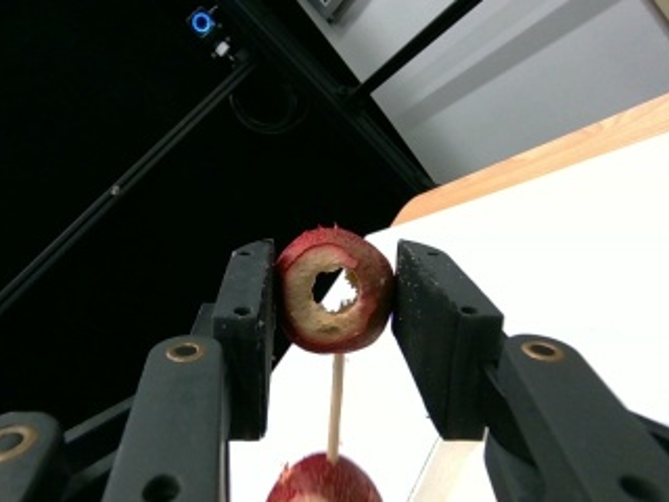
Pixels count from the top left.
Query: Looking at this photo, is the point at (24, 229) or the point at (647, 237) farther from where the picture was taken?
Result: The point at (24, 229)
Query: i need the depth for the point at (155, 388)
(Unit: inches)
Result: 2.4in
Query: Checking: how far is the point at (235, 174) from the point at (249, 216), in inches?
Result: 5.5in
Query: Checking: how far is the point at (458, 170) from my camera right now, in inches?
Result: 73.3in
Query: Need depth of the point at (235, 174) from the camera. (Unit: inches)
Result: 55.9in
